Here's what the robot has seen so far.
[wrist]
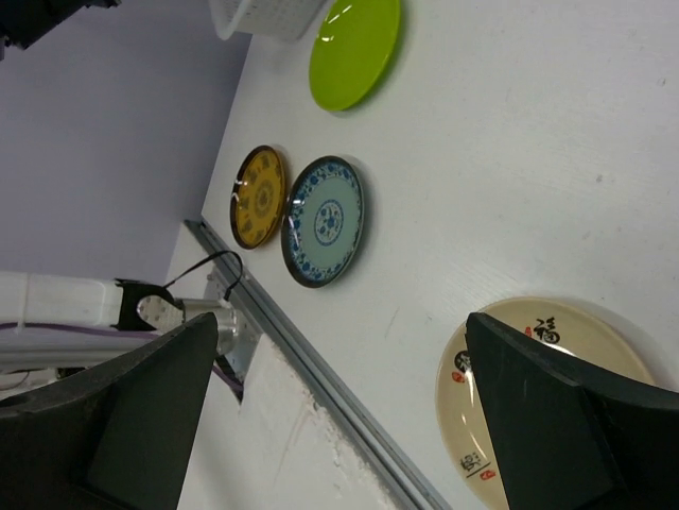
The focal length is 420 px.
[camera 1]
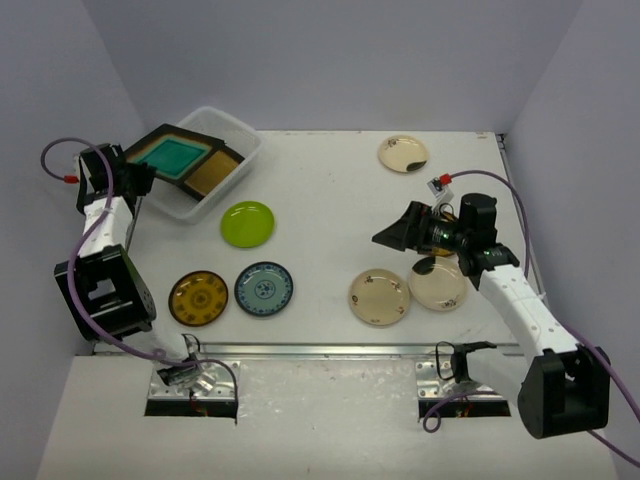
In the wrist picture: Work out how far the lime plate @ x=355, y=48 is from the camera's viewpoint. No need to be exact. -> The estimated depth of the lime plate @ x=355, y=48 from the camera is 19 in.
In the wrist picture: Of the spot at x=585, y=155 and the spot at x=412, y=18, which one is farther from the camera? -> Of the pair the spot at x=412, y=18 and the spot at x=585, y=155, the one farther out is the spot at x=412, y=18.
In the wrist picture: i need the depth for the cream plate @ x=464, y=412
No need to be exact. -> The cream plate @ x=464, y=412 sits 12 in from the camera.
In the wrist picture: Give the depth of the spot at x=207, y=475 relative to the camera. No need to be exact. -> The estimated depth of the spot at x=207, y=475 from the camera is 25 in.
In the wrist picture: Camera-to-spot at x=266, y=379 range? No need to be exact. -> The range from the camera to the spot at x=266, y=379 is 21 in.
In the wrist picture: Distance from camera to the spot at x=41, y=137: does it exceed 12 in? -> yes
